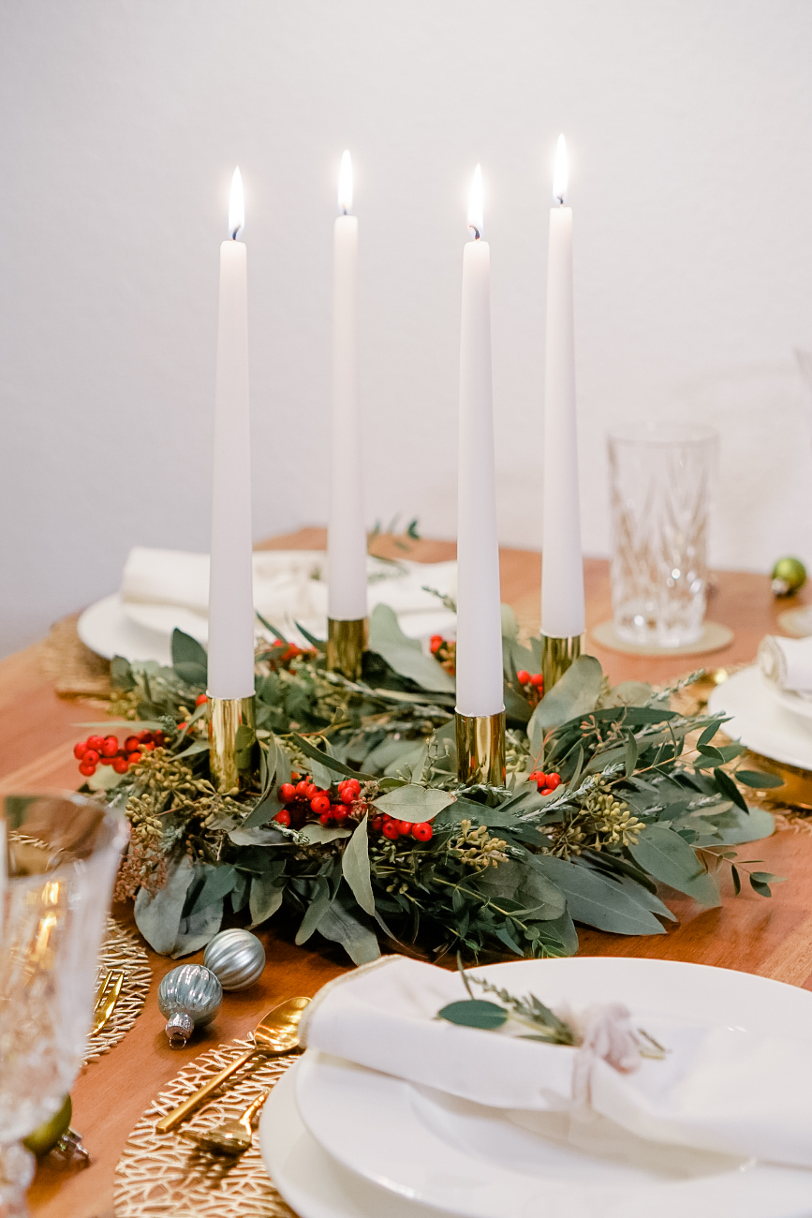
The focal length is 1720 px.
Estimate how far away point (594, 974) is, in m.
0.719
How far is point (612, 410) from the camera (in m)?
1.783
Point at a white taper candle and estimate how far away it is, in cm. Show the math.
Position in the image: (476, 492)
Opposite edges: (476, 170), (476, 711)
Size in the image = 711 - 170 = 541 px
Physical size: about 25.3 cm
Depth = focal length * physical size / size in the image = 1720 * 25.3 / 541 = 80.4 cm
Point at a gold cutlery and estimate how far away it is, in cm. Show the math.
Position in the image: (263, 1044)
Opposite edges: (158, 1132), (309, 1000)
Size in the image = sqrt((309 - 158)^2 + (1132 - 1000)^2) = 201 px
Physical size: about 8.7 cm
Depth = focal length * physical size / size in the image = 1720 * 8.7 / 201 = 74.4 cm
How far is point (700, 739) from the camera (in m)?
0.863
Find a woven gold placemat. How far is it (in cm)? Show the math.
Position in the image: (130, 989)
Opposite edges: (97, 1060), (129, 930)
Size in the image = sqrt((129 - 97)^2 + (1060 - 930)^2) = 134 px
Physical size: about 6.1 cm
Depth = focal length * physical size / size in the image = 1720 * 6.1 / 134 = 78.3 cm
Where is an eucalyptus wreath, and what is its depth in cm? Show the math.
Position in the image: (408, 778)
Opposite edges: (92, 787), (768, 816)
Size in the image = sqrt((768 - 92)^2 + (816 - 787)^2) = 677 px
Physical size: about 33.0 cm
Depth = focal length * physical size / size in the image = 1720 * 33.0 / 677 = 83.8 cm
